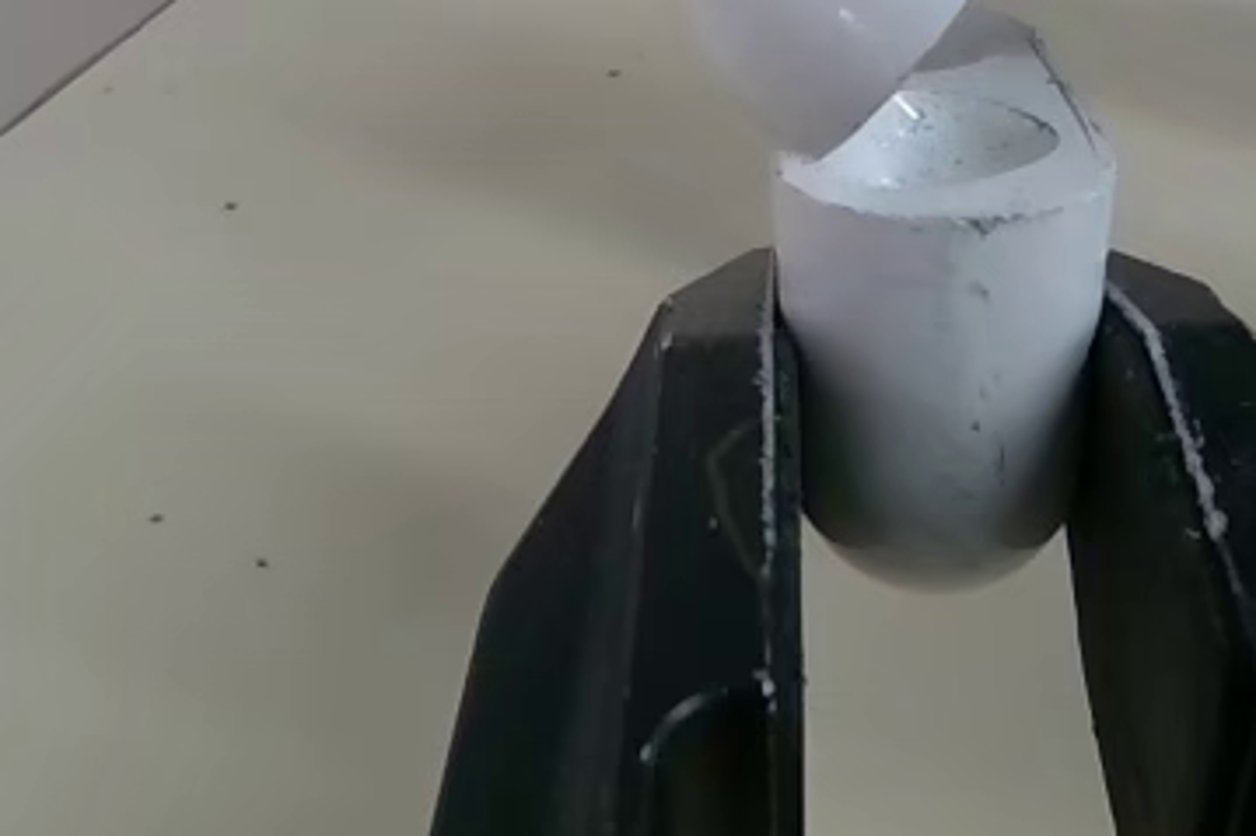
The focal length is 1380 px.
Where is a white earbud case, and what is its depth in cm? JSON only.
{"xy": [932, 313], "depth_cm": 7.5}
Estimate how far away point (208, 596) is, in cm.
17.2
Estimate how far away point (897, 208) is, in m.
0.074
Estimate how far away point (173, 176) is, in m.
0.234
